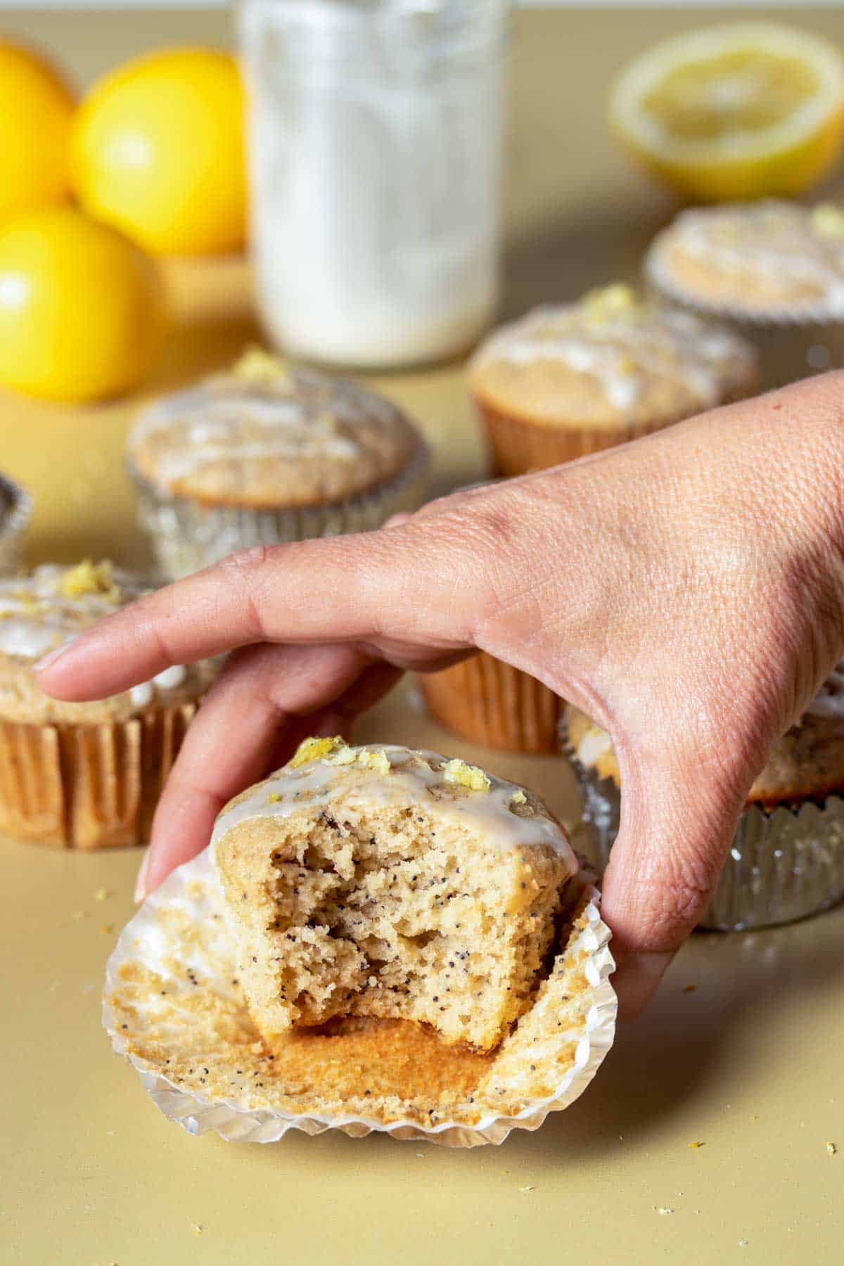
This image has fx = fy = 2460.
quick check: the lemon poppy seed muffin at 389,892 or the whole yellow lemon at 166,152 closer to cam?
the lemon poppy seed muffin
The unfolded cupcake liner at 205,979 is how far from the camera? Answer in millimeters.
498 millimeters
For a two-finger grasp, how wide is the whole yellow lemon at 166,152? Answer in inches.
2.6 inches
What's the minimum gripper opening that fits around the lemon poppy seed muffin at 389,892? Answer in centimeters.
6.8 centimeters
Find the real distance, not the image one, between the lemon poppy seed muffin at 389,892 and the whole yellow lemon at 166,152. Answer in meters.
0.381 meters
